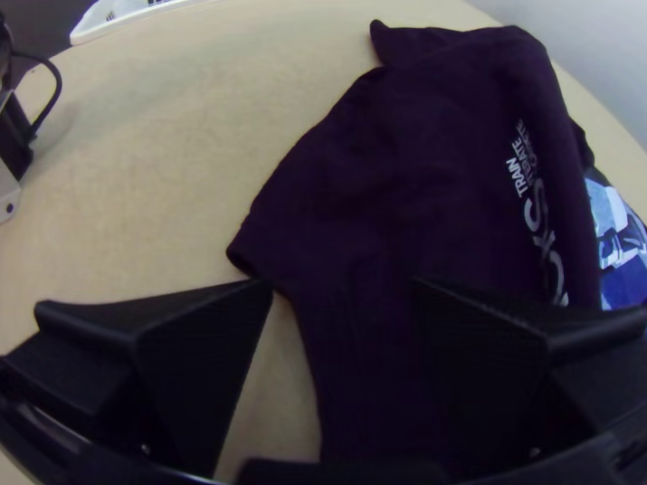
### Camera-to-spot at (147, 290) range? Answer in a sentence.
The distance between the camera and the spot at (147, 290) comes out to 0.131m.

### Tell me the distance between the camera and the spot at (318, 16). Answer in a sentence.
From the lens, the spot at (318, 16) is about 0.288m away.

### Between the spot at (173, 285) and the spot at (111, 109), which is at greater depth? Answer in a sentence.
Out of the spot at (173, 285) and the spot at (111, 109), the one further from the camera is the spot at (111, 109).

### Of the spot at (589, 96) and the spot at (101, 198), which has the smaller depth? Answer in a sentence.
In this photo, of the spot at (589, 96) and the spot at (101, 198), the one closer to the camera is the spot at (101, 198).

